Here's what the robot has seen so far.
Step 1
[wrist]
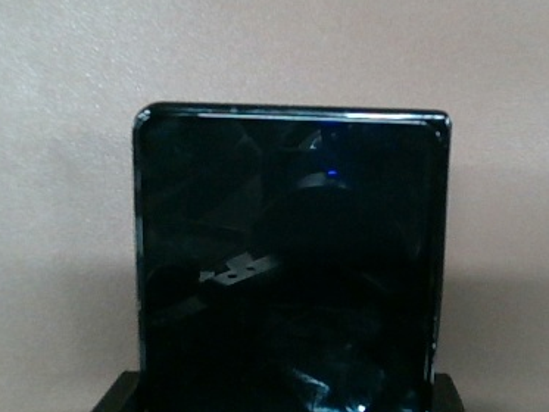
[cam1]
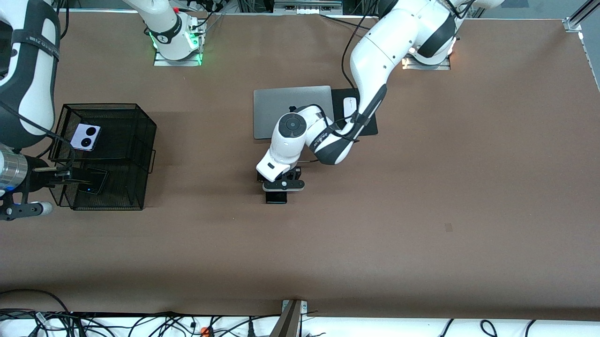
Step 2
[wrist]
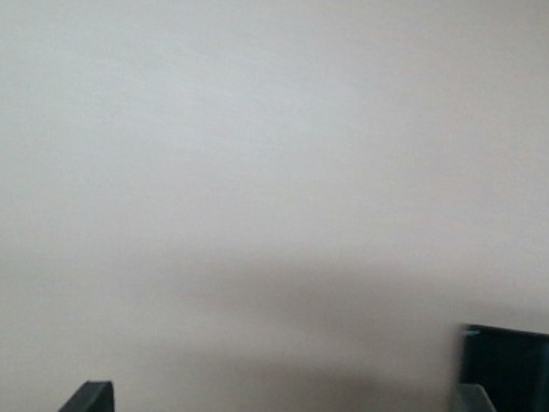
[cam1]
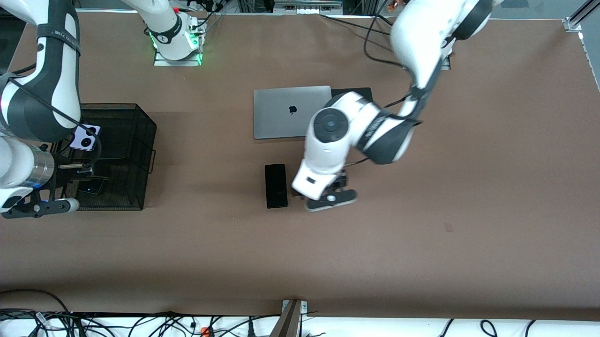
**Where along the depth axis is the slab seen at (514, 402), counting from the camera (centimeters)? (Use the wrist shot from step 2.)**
34.4 cm

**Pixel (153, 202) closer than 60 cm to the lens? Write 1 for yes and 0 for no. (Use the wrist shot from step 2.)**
1

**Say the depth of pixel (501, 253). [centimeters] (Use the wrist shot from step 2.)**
34.5 cm

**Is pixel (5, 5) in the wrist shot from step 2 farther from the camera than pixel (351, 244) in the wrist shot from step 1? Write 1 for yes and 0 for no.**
1

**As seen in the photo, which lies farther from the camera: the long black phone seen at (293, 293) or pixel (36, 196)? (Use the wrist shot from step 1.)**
pixel (36, 196)

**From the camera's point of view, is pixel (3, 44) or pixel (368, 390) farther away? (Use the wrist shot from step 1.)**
pixel (3, 44)

